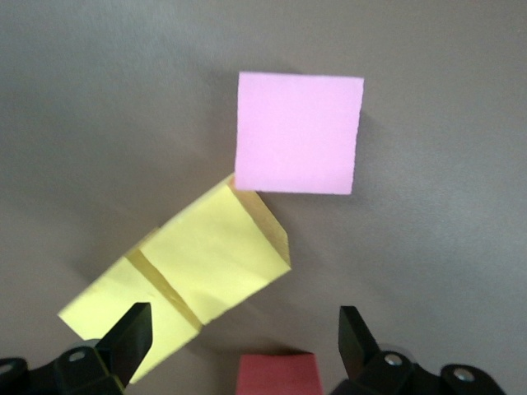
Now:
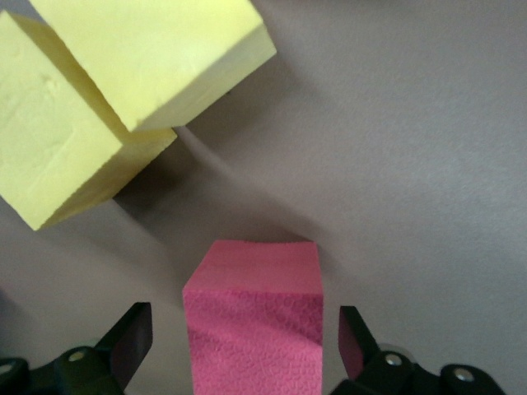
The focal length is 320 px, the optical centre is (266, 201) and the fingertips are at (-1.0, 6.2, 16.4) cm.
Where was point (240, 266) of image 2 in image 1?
[268, 388]
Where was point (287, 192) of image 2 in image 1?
[294, 322]
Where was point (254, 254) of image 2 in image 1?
[274, 371]
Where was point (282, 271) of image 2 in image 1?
[297, 392]
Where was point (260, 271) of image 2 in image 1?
[283, 391]
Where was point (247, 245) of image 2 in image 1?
[267, 360]
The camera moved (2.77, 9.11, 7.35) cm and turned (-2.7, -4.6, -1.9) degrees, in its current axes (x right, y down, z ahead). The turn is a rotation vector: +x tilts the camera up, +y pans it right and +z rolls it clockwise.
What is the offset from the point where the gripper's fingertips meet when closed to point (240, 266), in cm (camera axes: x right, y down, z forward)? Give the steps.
Same point in image 1: (268, 388)
Lens distortion: small
With the camera's turn undone = (268, 388) rotated by (2.7, 4.6, 1.9) degrees = (288, 369)
Parallax in y = 369 - 266 = 103 px
Pixels from centre = 369 - 201 = 168 px
Depth = (focal length × move down - pixels from centre × move ahead) / parallax = (320 × 9.11 - 168 × 7.35) / 103 = (2915.2 - 1234.8) / 103 = 1680.4 / 103 = 16.3 cm
Right of the camera = (x - centre x) × depth / focal length = (240 - 266) × 16.3 / 320 = -1.3 cm
Down from the camera = (y - centre y) × depth / focal length = (266 - 201) × 16.3 / 320 = 3.3 cm
Offset = (right, down, depth) - fingertips = (-1.3, 3.3, 16.3) - (-1.0, 6.2, 16.4) = (-0.3, -2.9, -0.1) cm
Would closing now pinch that exact spot? no
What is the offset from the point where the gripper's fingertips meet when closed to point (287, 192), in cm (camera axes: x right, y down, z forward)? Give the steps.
Same point in image 1: (294, 322)
Lens distortion: small
With the camera's turn undone = (294, 322) rotated by (2.7, 4.6, 1.9) degrees = (316, 307)
Parallax in y = 307 - 192 = 115 px
Pixels from centre = 307 - 201 = 106 px
Depth = (focal length × move down - pixels from centre × move ahead) / parallax = (320 × 9.11 - 106 × 7.35) / 115 = (2915.2 - 779.1) / 115 = 2136.1 / 115 = 18.6 cm
Right of the camera = (x - centre x) × depth / focal length = (287 - 266) × 18.6 / 320 = 1.2 cm
Down from the camera = (y - centre y) × depth / focal length = (192 - 201) × 18.6 / 320 = -0.5 cm
Offset = (right, down, depth) - fingertips = (1.2, -0.5, 18.6) - (-1.0, 6.2, 16.4) = (2.2, -6.7, 2.2) cm
Would closing now pinch that exact spot? no
